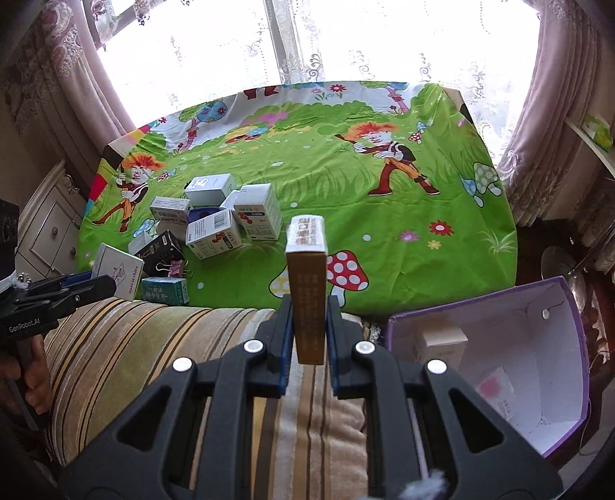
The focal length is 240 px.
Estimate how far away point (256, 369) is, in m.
0.071
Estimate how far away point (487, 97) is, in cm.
55.1
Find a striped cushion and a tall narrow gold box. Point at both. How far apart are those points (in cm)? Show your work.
Striped cushion: pixel (154, 346), depth ≈ 16.3 cm
Tall narrow gold box: pixel (308, 285), depth ≈ 9.0 cm
Difference in the image plane ≈ 16.2 cm
Depth difference = 16.3 - 9.0 = 7.3 cm
Straight-line distance = sqrt(difference in the image plane^2 + depth difference^2) = sqrt(16.2^2 + 7.3^2) = 17.8 cm
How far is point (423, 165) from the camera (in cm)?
37.9
